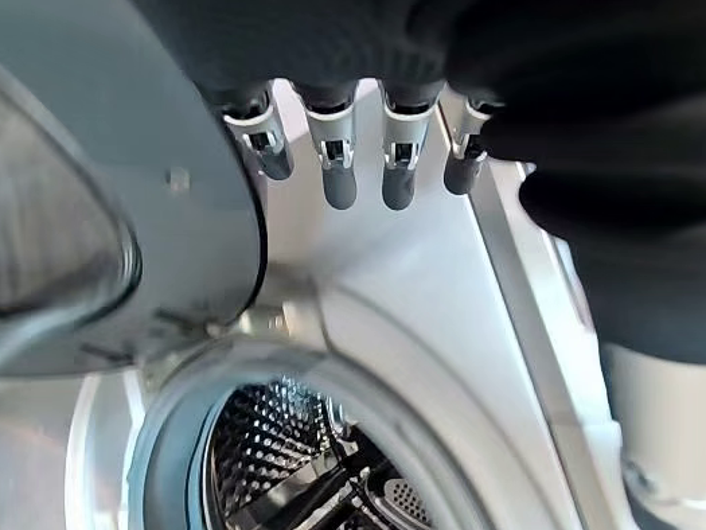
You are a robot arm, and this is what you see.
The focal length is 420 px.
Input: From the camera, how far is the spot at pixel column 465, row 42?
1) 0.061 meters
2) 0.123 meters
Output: 1
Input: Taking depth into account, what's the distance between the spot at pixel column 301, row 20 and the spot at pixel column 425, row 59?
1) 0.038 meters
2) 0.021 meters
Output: 2
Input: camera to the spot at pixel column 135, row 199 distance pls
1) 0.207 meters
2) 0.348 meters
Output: 1
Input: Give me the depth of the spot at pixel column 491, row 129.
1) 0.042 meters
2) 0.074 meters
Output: 2
